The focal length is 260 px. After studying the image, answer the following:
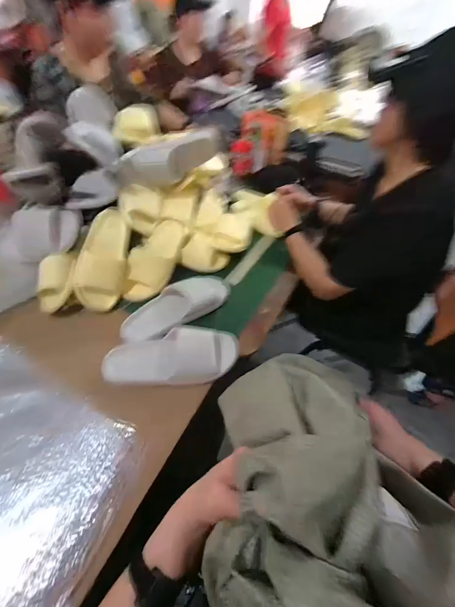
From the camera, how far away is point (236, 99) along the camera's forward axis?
1.662 meters

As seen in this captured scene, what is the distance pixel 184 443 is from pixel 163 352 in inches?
6.97

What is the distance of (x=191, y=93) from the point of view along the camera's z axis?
1511 mm

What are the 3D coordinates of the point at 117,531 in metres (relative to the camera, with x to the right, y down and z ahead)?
(-0.166, 0.343, 0.397)

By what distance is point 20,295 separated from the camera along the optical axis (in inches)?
29.28

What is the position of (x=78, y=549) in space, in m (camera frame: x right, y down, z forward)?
(-0.211, 0.348, 0.375)

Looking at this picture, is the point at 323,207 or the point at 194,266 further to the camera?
the point at 323,207

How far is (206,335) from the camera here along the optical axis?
1.900 feet

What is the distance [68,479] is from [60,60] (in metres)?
1.434

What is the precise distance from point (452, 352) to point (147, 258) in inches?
60.32

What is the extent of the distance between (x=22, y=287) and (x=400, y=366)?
4.626 feet

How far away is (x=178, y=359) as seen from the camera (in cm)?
56.5

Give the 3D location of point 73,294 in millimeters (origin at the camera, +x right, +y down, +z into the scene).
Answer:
(-372, -22, 638)

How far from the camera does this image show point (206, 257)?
764 mm

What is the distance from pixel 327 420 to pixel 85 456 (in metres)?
0.399

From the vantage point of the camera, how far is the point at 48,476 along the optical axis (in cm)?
42.2

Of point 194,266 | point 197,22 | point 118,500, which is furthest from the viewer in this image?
point 197,22

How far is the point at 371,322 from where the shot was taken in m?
1.172

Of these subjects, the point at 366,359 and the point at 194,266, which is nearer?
the point at 194,266

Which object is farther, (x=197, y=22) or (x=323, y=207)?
(x=197, y=22)

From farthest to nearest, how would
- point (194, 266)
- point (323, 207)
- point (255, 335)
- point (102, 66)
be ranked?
1. point (102, 66)
2. point (323, 207)
3. point (194, 266)
4. point (255, 335)

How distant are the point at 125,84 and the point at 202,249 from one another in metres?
1.054

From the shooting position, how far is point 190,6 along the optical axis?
1.642 meters
